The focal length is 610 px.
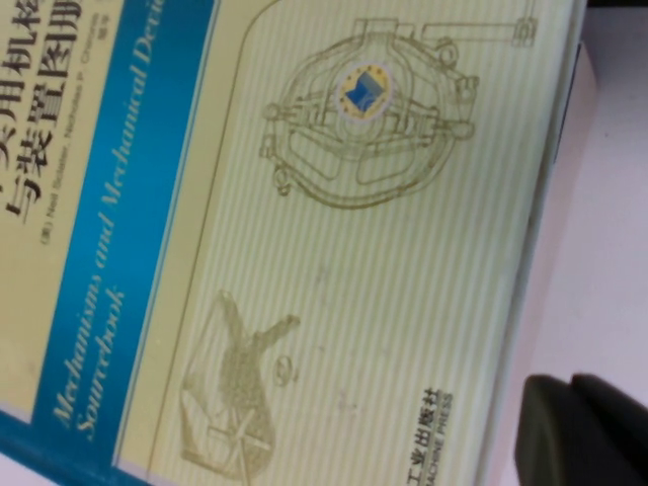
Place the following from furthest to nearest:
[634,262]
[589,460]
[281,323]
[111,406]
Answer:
[634,262], [111,406], [281,323], [589,460]

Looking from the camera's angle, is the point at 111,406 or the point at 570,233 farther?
the point at 570,233

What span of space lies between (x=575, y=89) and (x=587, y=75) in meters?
0.016

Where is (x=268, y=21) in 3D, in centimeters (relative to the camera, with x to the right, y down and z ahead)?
(-1.7, -7.5, 19.7)

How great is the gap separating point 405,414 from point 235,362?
0.181 feet

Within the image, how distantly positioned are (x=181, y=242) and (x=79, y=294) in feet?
0.159

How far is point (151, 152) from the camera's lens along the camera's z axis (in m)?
0.213

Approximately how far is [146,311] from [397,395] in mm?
91

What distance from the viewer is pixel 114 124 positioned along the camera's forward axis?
0.223 meters

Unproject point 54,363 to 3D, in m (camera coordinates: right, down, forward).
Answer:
(-0.096, 0.039, 0.223)

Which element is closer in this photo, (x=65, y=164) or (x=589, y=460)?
(x=589, y=460)

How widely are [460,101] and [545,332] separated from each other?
0.124 metres

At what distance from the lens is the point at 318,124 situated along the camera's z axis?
0.183 m

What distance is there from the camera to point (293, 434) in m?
0.174

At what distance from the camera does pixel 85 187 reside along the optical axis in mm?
226

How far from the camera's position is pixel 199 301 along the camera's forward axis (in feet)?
0.640

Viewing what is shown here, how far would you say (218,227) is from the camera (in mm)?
195

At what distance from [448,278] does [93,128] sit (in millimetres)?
146

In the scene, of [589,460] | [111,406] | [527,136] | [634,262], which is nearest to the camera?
[589,460]

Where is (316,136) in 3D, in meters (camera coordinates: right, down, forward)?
(-0.002, -0.036, 0.182)

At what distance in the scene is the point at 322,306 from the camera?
17.4 centimetres

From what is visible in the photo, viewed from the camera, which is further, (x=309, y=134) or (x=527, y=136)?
(x=309, y=134)

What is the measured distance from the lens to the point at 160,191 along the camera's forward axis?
8.21 inches
